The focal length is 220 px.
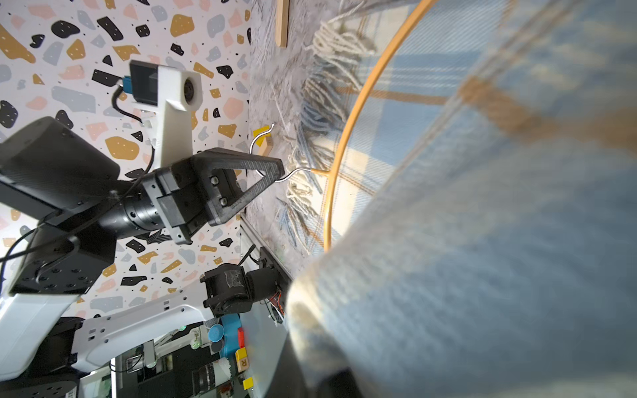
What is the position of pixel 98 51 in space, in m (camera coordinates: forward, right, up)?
(0.497, -0.481, 0.304)

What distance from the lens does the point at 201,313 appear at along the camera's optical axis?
1.337 ft

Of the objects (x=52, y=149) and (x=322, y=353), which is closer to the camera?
(x=322, y=353)

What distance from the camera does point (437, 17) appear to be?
0.181m

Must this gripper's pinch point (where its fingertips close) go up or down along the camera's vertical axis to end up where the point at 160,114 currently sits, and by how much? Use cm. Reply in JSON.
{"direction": "up", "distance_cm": 11.5}

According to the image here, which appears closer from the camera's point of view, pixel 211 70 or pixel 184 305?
pixel 184 305

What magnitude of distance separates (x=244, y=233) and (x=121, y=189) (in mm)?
534

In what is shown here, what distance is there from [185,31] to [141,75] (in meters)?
0.520

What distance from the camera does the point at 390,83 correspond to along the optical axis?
0.723ft

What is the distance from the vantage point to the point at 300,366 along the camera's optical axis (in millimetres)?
65

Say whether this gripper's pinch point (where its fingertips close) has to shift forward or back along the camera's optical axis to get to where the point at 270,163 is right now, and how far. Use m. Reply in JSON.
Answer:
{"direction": "forward", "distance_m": 0.120}

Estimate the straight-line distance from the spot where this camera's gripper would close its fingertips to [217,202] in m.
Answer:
0.159

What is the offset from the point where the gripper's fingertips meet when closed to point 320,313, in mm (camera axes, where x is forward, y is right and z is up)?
(3, 2, 3)

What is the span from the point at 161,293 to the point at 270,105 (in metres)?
0.635

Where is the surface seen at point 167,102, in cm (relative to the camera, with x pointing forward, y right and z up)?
(18.5, -12.2, 7.3)

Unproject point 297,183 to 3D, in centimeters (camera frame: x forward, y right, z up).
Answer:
(38.1, -2.8, 2.3)

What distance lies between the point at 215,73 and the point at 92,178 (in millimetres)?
520

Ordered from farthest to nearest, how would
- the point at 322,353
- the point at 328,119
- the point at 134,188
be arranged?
the point at 328,119
the point at 134,188
the point at 322,353

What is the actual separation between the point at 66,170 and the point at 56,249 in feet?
0.280

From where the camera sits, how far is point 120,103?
0.540 meters

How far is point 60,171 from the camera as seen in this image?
0.187 meters

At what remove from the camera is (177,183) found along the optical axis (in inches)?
7.39

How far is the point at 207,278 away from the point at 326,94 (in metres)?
0.378

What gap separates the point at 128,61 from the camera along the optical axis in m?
0.525

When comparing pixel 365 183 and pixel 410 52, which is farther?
pixel 365 183

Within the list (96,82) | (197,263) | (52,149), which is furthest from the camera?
(197,263)

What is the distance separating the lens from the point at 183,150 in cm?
20.7
